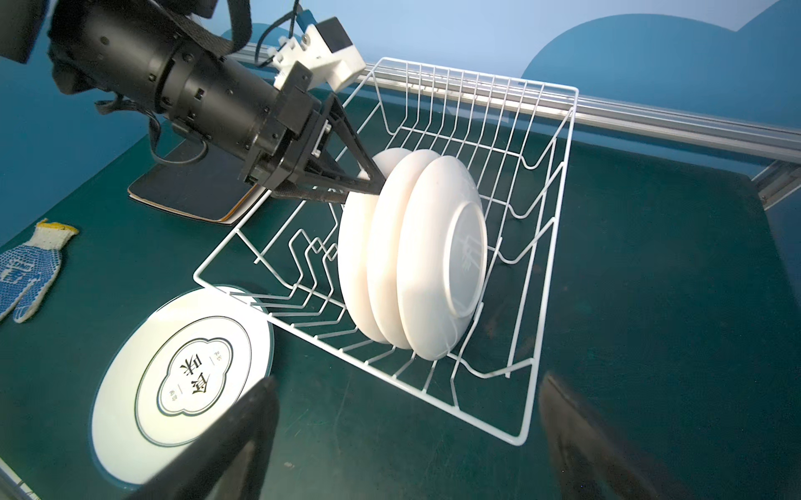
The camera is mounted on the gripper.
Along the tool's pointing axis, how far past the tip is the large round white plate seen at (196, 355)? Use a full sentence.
Only counting the approach direction, the large round white plate seen at (196, 355) is forward of the fingertip plane by 7.3 in.

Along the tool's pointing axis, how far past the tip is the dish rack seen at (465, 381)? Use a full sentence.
Only counting the approach direction, the dish rack seen at (465, 381) is forward of the fingertip plane by 5.9 in.

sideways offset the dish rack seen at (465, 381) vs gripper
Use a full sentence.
Seen from the wrist camera, the dish rack seen at (465, 381) is offset from the fingertips by 2.9 in to the right.

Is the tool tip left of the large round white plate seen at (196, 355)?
Nope.

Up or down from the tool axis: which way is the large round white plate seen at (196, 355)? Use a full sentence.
In the gripper's frame, pointing straight at the large round white plate seen at (196, 355) requires the gripper to move down.

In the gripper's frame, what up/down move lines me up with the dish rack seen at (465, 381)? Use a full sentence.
For the arm to point straight at the dish rack seen at (465, 381), its up/down shift in gripper coordinates is 7.9 in down.

